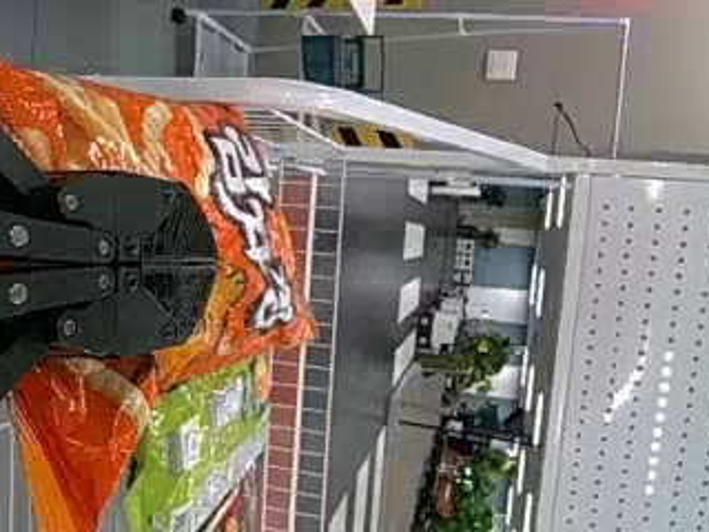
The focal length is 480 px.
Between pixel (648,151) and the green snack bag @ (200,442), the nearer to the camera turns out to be the green snack bag @ (200,442).
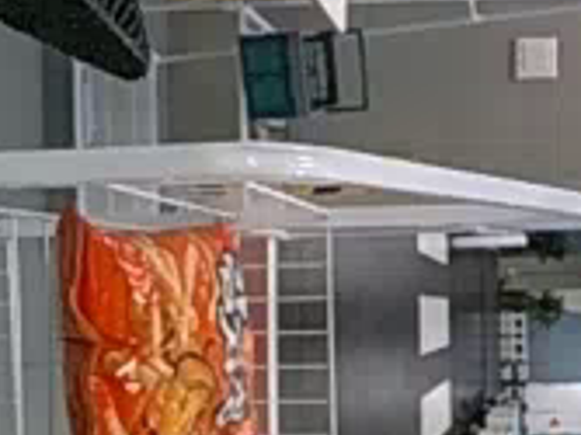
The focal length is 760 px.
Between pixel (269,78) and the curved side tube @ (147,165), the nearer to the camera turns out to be the curved side tube @ (147,165).
